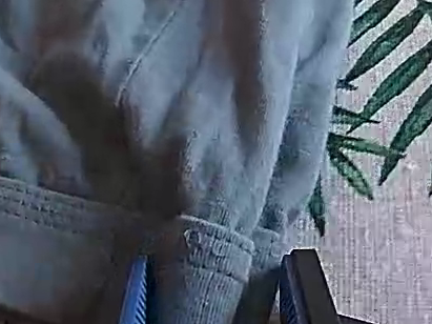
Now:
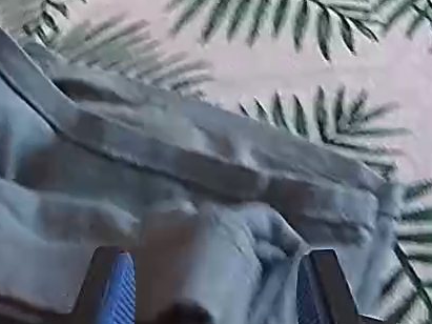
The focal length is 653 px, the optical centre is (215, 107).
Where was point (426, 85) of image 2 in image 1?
out of view
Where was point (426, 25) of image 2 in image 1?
out of view
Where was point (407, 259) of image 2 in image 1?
out of view
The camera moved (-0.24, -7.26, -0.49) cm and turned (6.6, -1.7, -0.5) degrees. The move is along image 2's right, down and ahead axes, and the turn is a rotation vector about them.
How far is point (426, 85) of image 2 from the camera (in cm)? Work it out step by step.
In image 1: out of view, so can't triangulate
Depth by eye: about 26.4 cm
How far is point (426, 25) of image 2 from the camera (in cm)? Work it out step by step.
In image 1: out of view, so can't triangulate
Depth by eye: about 29.2 cm
